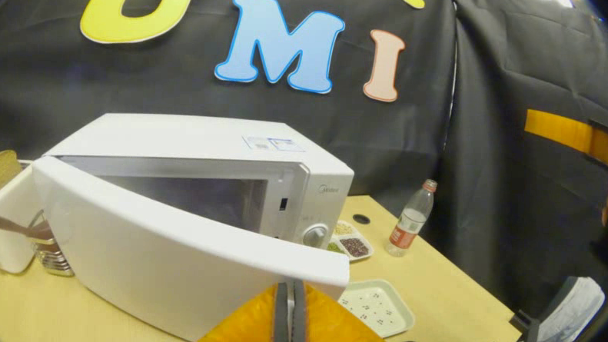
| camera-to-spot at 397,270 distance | 538 mm. |
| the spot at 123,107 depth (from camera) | 470 mm. |
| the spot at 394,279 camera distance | 503 mm. |
